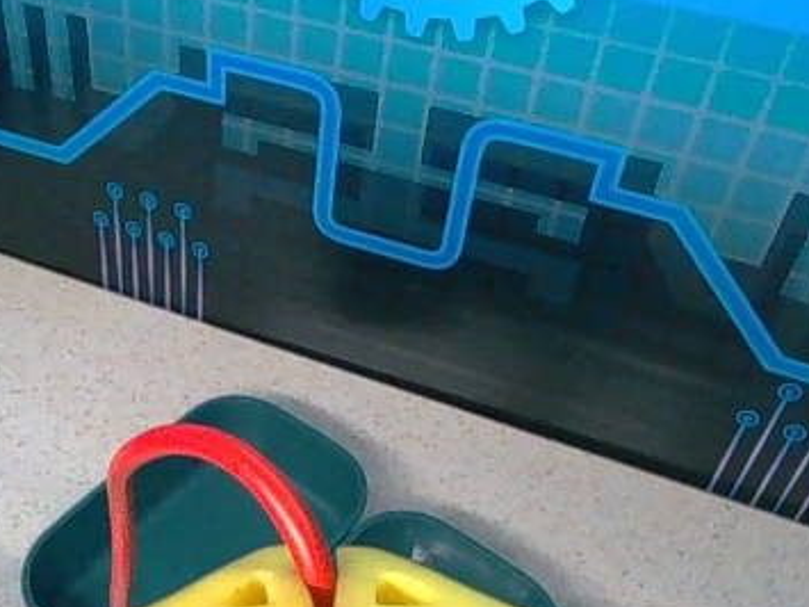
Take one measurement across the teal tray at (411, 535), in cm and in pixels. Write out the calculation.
Physical span ≈ 13.4 cm
Edge pixels: (365, 520), (544, 589)
Apparent span = √((544 − 365)² + (589 − 520)²) = 192 px
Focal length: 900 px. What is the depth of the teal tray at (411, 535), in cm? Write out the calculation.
Distance from the camera = focal length × physical span / apparent span = 900 × 13.4 / 192 = 62.8 cm
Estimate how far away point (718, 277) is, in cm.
66.7
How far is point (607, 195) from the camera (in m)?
0.666
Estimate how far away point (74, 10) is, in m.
0.756
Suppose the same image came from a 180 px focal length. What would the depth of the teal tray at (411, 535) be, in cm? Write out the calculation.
Distance from the camera = focal length × physical span / apparent span = 180 × 13.4 / 192 = 12.6 cm
